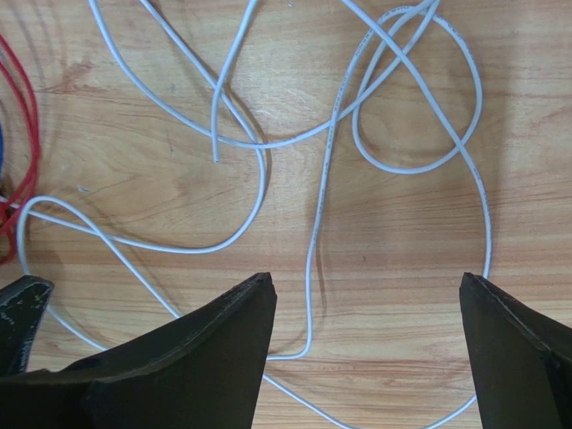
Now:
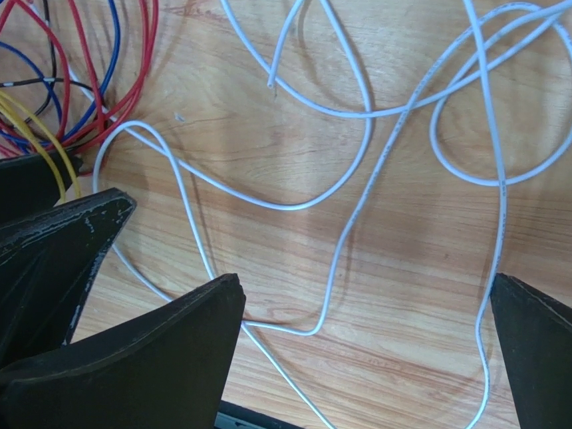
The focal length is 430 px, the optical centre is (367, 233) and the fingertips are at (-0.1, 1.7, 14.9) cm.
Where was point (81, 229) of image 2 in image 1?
out of view
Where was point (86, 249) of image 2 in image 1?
[10, 342]
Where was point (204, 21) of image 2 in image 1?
[83, 95]
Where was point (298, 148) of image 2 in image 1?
[206, 193]
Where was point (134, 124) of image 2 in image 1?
[40, 200]
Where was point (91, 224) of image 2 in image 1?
[9, 317]
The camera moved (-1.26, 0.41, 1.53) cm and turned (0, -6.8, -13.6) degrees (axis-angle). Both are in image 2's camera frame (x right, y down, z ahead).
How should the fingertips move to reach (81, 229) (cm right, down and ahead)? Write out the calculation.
In image 1: out of view, so can't triangulate
Depth ≈ 16.7 cm
Right of the camera = (x - centre x) * depth / focal length = (81 - 367) * 16.7 / 430 = -11.1 cm
Down from the camera = (y - centre y) * depth / focal length = (229 - 233) * 16.7 / 430 = -0.2 cm
From the fingertips = (right, down, depth) - fingertips = (-11.1, -0.2, 16.7) - (-0.1, 1.7, 14.9) = (-11.0, -1.9, 1.8) cm
Between the fingers? no
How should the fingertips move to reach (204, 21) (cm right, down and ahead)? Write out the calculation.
In image 1: (83, 95)
Lens distortion: small
With the camera's turn undone = (83, 95) rotated by (0, 6.8, 13.6) degrees = (188, 50)
Parallax in y = 50 - 21 = 29 px
Pixels from centre = 50 - 233 = -183 px
Depth = (focal length * move down - pixels from centre * move ahead) / parallax = (430 * 0.41 - (-183) * 1.53) / 29 = (176.3 - (-279.99)) / 29 = 456.29 / 29 = 15.7 cm
Right of the camera = (x - centre x) * depth / focal length = (204 - 367) * 15.7 / 430 = -6.0 cm
Down from the camera = (y - centre y) * depth / focal length = (21 - 233) * 15.7 / 430 = -7.7 cm
From the fingertips = (right, down, depth) - fingertips = (-6.0, -7.7, 15.7) - (-0.1, 1.7, 14.9) = (-5.9, -9.4, 0.8) cm
Between the fingers? no
